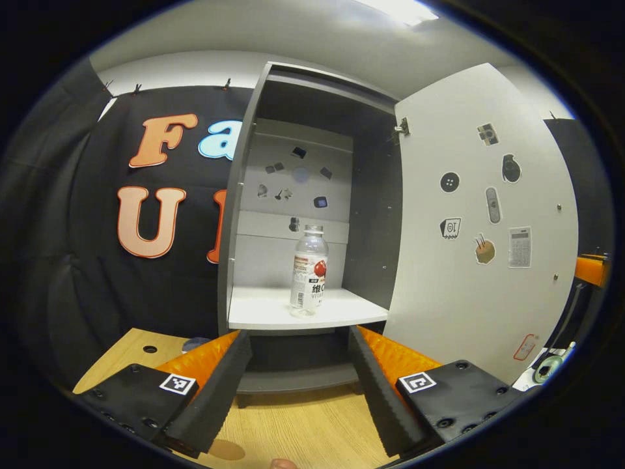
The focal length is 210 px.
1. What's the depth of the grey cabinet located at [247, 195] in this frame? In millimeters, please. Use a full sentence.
The grey cabinet located at [247, 195] is at a depth of 601 mm.
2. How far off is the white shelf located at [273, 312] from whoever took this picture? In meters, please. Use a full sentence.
From the lens, the white shelf located at [273, 312] is about 0.413 m away.
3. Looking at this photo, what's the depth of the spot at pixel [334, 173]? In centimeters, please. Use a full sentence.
From the lens, the spot at pixel [334, 173] is about 69.3 cm away.
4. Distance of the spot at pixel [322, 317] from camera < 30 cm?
no
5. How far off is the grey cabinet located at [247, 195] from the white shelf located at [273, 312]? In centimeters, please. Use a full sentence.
A string stretched from the white shelf located at [273, 312] to the grey cabinet located at [247, 195] would measure 38.8 cm.
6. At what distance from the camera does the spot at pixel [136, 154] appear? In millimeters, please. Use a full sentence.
From the viewpoint of this photo, the spot at pixel [136, 154] is 591 mm away.
